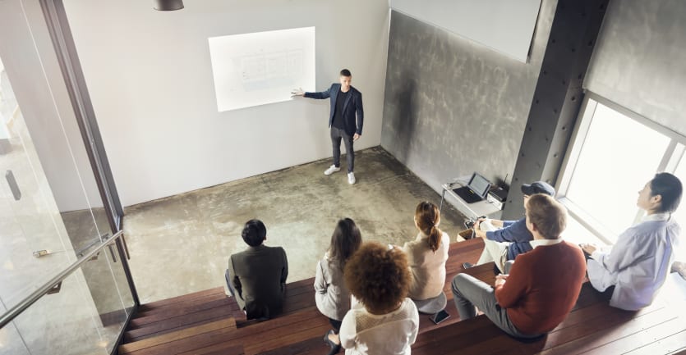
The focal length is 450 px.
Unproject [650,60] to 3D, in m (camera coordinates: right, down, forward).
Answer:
(2.36, -0.90, 3.46)

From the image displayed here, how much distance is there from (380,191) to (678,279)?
370 cm

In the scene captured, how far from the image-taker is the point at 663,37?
10.9 feet

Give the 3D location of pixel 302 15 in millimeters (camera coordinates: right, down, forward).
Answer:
(-526, -2126, 5891)

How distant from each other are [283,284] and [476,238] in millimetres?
2189

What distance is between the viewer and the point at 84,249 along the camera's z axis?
386cm

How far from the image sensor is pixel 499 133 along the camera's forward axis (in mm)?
5102

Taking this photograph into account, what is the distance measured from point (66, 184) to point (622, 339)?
4.55 meters

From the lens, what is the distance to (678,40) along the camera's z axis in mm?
3236

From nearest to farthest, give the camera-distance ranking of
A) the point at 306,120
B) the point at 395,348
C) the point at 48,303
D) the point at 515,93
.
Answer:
the point at 395,348, the point at 48,303, the point at 515,93, the point at 306,120

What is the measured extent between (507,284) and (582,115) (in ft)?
7.96

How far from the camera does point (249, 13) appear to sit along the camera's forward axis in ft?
18.2

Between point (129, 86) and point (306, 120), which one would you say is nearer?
point (129, 86)

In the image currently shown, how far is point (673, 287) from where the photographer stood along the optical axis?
3.32 m

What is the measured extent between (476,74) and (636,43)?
6.15 ft

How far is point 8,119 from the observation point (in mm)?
3289

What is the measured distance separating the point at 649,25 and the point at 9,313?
15.0 feet

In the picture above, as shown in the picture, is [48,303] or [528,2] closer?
[48,303]

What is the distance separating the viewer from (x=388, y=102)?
709cm

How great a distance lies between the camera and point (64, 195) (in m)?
3.98

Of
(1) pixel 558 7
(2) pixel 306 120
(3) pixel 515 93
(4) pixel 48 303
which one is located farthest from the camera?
(2) pixel 306 120

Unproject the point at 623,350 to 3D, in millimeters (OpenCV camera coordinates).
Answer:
(1776, 1099, 2857)

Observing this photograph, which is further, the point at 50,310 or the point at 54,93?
the point at 54,93
